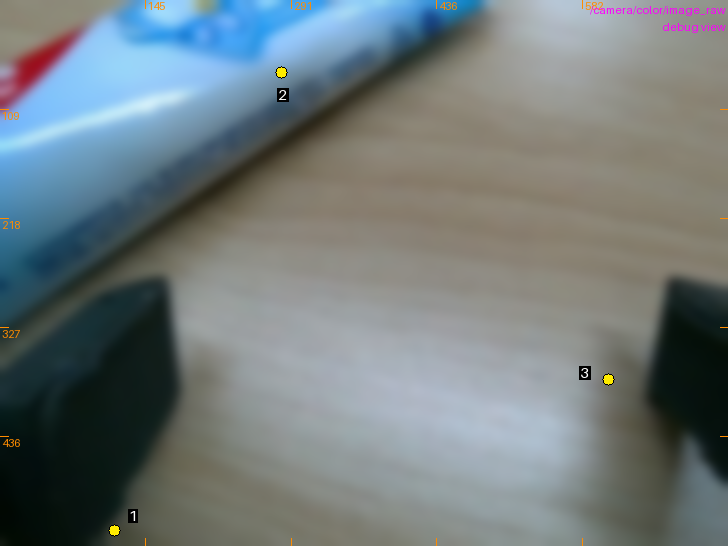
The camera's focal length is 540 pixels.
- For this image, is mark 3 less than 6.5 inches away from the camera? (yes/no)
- Yes.
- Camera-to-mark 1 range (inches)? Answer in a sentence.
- The camera sees mark 1 at a depth of 3.6 inches.
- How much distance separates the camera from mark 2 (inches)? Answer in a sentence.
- The range from the camera to mark 2 is 4.4 inches.
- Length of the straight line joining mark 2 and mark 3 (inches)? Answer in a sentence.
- The vector from mark 2 to mark 3 has a length of 3.6 inches.
